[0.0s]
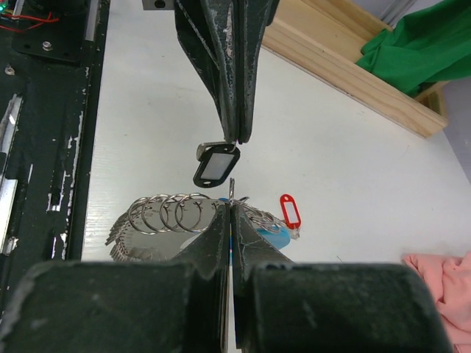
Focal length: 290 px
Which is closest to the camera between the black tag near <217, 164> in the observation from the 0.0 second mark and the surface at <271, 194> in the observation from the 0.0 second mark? the black tag near <217, 164> in the observation from the 0.0 second mark
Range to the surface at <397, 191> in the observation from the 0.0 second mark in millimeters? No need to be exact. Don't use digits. four hundred eighty-two millimetres
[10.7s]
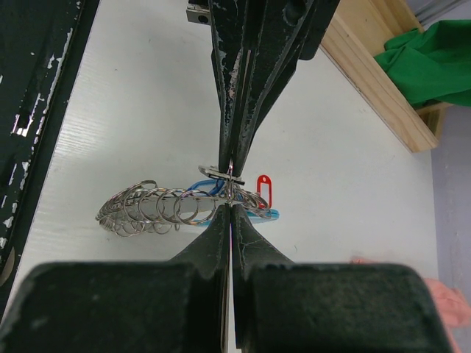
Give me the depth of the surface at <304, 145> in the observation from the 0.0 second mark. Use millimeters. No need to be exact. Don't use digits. four hundred forty-five millimetres
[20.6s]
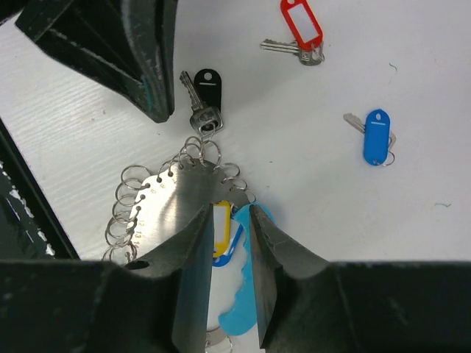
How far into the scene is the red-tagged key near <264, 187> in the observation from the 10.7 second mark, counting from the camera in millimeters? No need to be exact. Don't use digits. three hundred seventy-nine millimetres
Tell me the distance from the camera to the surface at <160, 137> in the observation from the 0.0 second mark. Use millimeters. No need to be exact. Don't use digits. three hundred fifty-five millimetres
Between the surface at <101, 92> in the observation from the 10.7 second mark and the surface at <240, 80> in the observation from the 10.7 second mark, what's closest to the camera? the surface at <240, 80> in the observation from the 10.7 second mark
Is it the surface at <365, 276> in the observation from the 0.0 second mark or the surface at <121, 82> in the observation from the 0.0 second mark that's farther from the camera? the surface at <121, 82> in the observation from the 0.0 second mark
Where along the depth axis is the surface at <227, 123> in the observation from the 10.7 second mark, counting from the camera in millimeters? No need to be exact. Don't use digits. one hundred thirty-four millimetres
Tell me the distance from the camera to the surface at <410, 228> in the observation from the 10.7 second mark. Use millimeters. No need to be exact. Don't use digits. five hundred forty-nine millimetres
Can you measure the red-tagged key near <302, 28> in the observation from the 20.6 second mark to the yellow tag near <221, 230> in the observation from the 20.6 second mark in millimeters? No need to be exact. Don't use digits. one hundred seventy-six millimetres
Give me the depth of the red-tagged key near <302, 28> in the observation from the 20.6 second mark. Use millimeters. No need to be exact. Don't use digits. two hundred thirty-one millimetres
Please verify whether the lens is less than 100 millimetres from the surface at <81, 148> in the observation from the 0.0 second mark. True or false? false
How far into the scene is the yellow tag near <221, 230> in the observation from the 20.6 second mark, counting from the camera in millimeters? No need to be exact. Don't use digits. two hundred thirty-four millimetres
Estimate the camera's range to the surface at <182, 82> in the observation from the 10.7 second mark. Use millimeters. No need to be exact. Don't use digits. three hundred forty-four millimetres
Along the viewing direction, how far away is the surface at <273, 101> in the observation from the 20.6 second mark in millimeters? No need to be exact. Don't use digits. two hundred thirty-five millimetres
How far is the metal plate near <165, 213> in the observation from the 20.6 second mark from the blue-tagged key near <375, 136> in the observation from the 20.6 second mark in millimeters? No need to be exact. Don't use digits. one hundred eighty-eight millimetres
